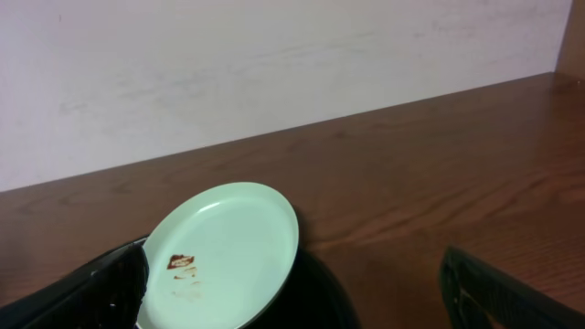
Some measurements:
Straight-line range from the fingertips to the plate at (220, 247): 9.6 in.
